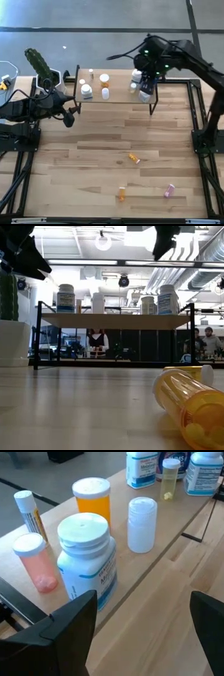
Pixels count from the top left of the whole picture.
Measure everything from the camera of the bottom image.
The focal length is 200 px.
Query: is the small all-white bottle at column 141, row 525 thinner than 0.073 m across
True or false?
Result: True
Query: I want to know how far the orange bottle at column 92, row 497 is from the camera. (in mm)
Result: I'd estimate 234 mm.
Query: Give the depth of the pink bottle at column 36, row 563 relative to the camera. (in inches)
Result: Roughly 7.3 in from the viewpoint.
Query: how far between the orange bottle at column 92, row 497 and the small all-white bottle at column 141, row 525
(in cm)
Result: It's about 6.6 cm.
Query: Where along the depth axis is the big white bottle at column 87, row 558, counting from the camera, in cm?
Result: Close to 15.4 cm.
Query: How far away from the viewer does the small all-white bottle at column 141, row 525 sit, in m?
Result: Close to 0.227 m.
